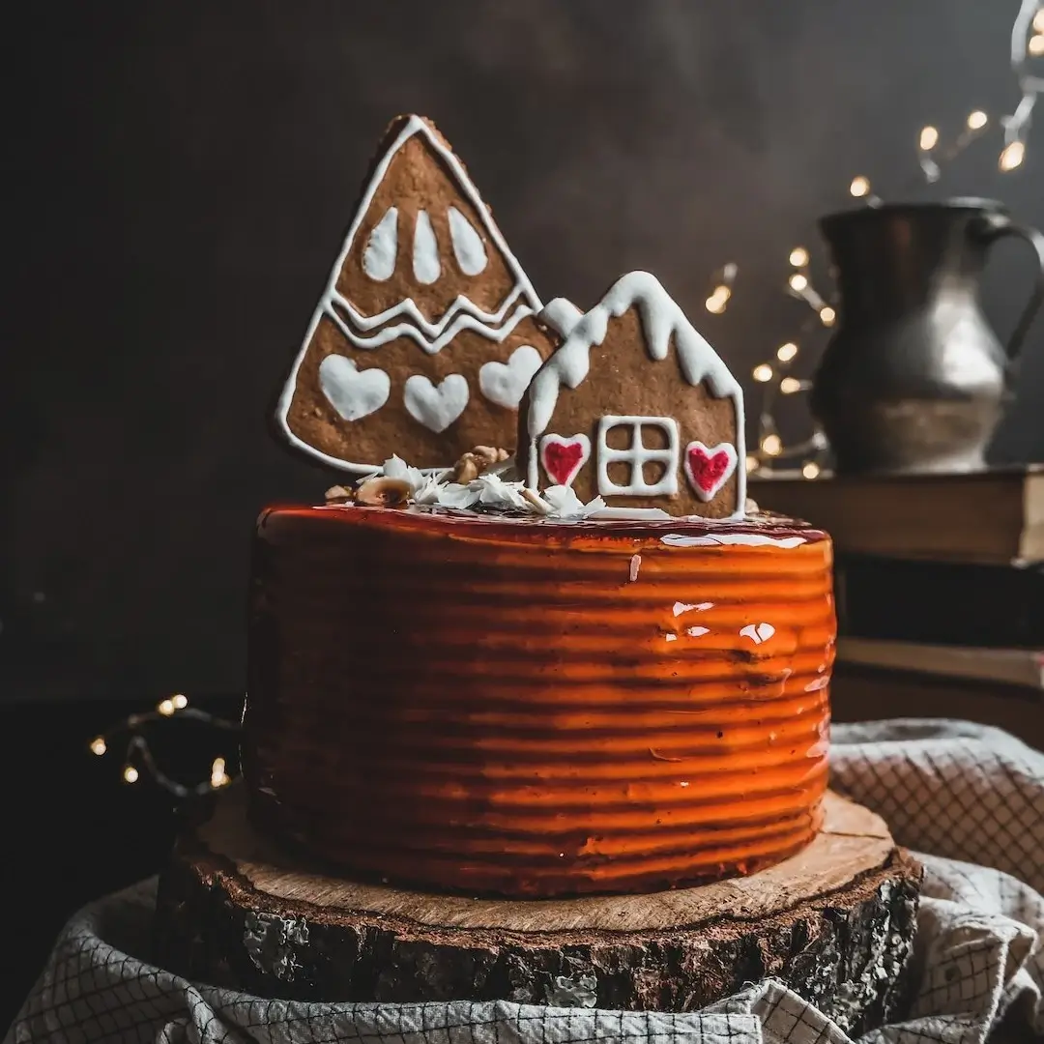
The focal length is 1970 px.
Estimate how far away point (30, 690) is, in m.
0.88
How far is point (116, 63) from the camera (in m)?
0.87
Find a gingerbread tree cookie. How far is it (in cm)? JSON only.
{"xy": [415, 323], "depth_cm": 62.1}
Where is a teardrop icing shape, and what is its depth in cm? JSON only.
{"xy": [425, 250], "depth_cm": 62.7}
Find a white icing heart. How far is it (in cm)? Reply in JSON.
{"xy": [353, 388], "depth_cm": 61.1}
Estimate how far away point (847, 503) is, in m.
0.79
